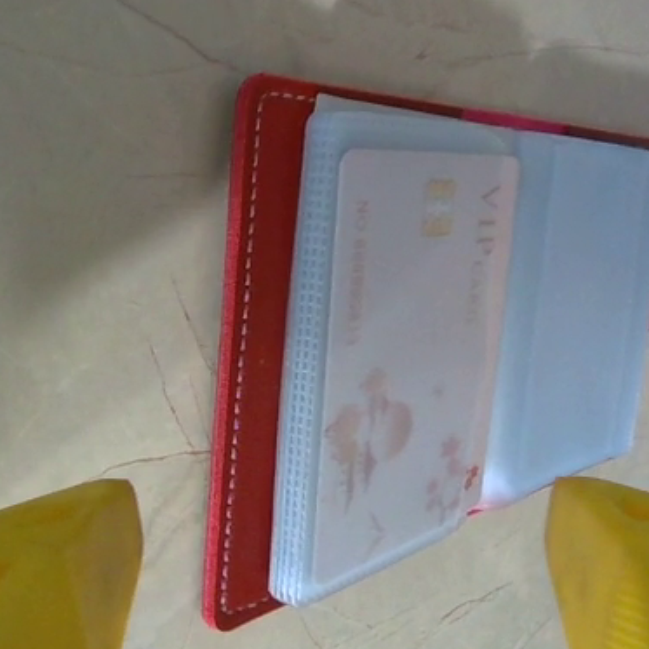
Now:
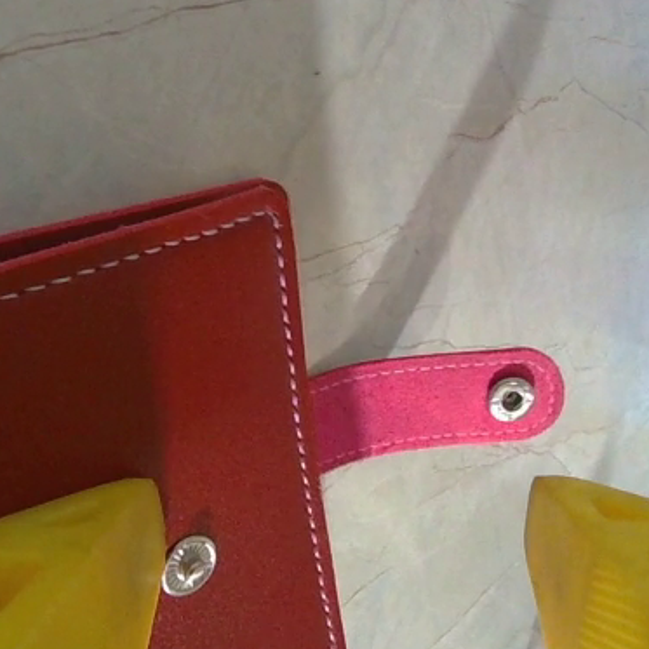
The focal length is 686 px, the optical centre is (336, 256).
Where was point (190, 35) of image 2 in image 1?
out of view
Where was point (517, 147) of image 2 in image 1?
out of view
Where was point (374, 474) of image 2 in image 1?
out of view
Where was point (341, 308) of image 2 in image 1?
out of view
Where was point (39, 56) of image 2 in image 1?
[619, 53]
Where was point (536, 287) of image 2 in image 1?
out of view
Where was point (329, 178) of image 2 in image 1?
out of view
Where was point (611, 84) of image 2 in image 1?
out of view
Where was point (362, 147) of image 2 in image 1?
out of view
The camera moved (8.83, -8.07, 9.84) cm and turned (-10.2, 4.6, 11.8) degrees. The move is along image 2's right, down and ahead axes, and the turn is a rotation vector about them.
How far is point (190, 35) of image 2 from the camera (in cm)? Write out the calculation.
Same point in image 1: out of view, so can't triangulate
Depth ≈ 10.5 cm
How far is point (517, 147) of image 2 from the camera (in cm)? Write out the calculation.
Same point in image 1: out of view, so can't triangulate
Depth ≈ 18.6 cm
